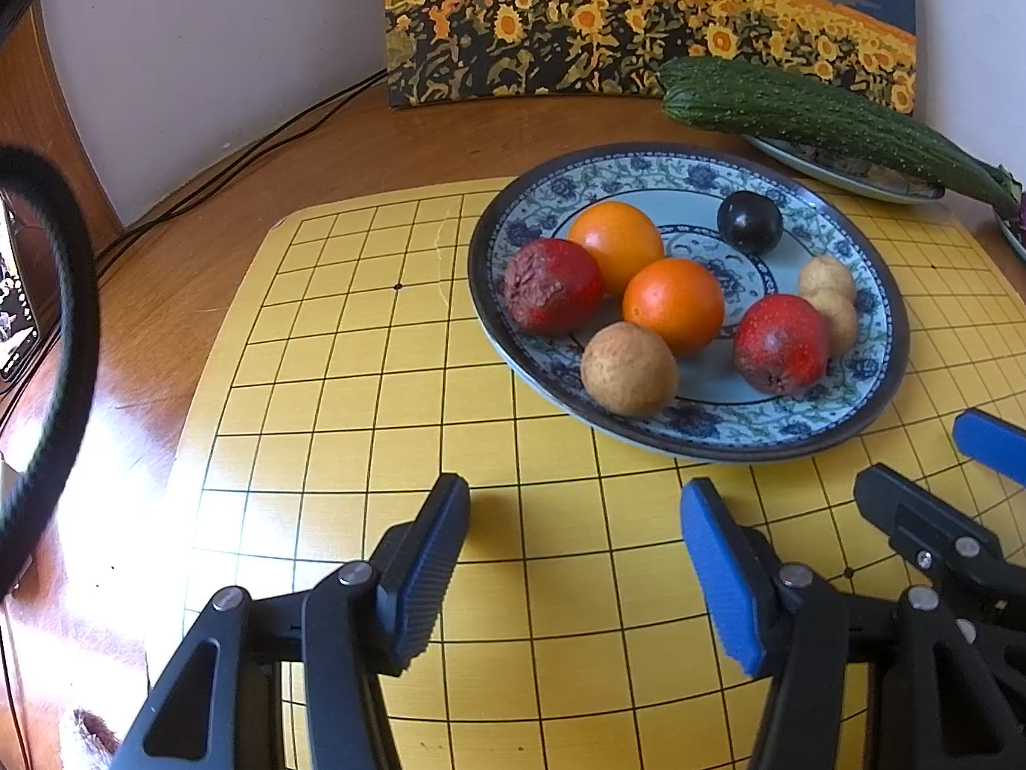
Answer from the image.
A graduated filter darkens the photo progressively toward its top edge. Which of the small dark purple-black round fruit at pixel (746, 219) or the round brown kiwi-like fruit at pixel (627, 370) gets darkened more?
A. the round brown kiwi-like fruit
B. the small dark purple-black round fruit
B.
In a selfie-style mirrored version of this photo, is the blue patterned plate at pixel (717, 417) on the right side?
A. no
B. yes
A.
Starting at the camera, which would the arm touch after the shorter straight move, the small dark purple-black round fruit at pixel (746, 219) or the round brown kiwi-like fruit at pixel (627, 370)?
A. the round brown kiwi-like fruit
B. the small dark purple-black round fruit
A.
